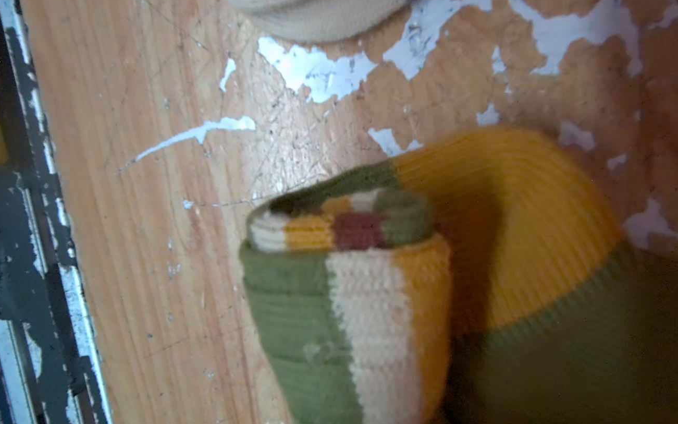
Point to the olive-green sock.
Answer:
(628, 369)

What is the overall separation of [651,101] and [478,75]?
0.043 m

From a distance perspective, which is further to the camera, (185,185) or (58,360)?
(58,360)

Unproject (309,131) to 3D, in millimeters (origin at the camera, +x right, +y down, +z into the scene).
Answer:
(-9, -24, 113)

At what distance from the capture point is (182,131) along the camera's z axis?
0.126 meters

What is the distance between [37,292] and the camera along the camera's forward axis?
161 mm

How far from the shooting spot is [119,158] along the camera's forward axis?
0.136m

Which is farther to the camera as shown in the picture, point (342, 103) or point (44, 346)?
point (44, 346)

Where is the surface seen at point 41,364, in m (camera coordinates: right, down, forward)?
(-0.133, 0.064, 0.165)

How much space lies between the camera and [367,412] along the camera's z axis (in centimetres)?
6.2

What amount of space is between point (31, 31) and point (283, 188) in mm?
118

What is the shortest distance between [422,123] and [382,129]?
12 millimetres

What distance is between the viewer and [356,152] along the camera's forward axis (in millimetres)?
109

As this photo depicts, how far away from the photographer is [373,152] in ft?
0.352

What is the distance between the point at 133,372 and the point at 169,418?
0.023 m

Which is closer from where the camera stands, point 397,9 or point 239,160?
point 397,9

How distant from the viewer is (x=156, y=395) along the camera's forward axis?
0.470ft

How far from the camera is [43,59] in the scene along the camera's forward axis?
0.462 ft
